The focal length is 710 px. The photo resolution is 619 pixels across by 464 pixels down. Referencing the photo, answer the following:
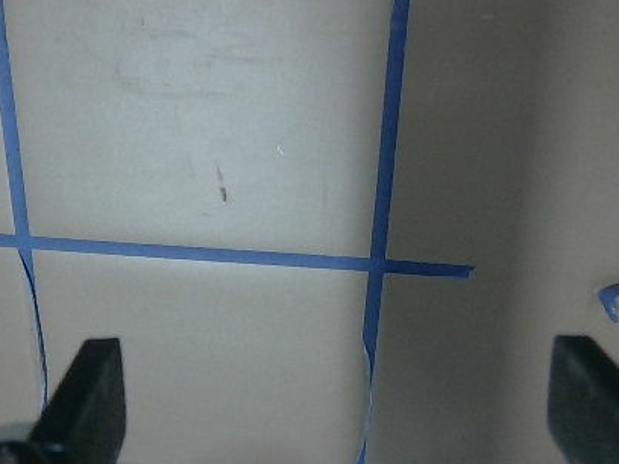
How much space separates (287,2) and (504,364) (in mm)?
286

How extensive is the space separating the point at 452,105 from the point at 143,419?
0.324 meters

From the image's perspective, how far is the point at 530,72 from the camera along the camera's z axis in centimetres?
41.4

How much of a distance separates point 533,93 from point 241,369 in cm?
27.3

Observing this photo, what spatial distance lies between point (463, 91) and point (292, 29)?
4.26 inches

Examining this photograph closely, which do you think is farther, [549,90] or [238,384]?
[238,384]

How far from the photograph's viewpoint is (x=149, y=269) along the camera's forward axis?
485mm

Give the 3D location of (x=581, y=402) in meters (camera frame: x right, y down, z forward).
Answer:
(0.049, 0.031, 0.132)

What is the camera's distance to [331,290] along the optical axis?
0.485 meters

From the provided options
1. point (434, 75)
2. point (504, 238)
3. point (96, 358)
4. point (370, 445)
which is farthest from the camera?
point (370, 445)

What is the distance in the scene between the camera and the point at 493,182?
445 millimetres

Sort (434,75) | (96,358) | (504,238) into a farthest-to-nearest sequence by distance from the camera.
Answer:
1. (504,238)
2. (434,75)
3. (96,358)

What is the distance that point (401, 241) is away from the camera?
467mm

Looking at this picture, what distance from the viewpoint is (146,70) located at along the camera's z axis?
1.393ft

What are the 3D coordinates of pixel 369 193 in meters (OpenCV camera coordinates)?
(0.038, -0.025, 0.453)

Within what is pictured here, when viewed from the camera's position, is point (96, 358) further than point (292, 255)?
No

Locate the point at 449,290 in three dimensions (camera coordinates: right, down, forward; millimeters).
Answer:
(93, 38, 480)

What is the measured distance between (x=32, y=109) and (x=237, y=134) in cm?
13.1

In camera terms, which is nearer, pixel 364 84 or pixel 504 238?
pixel 364 84

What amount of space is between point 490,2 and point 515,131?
0.079m

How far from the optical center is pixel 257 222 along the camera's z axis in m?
0.465

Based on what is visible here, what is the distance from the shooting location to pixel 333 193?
454 mm

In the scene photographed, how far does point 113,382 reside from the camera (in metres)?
0.137
